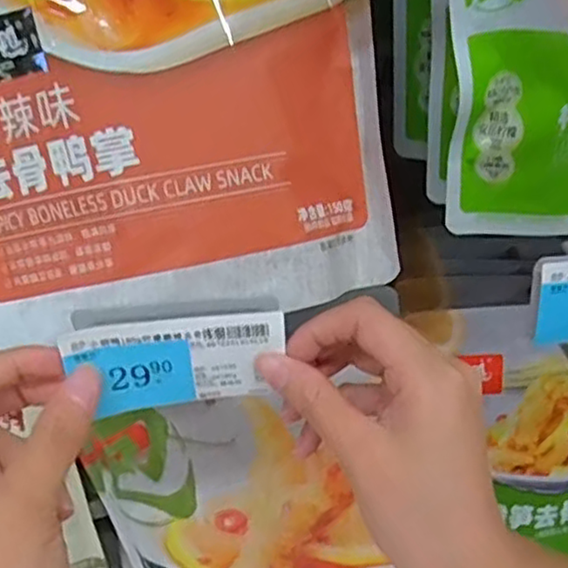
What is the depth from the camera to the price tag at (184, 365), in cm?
26.3
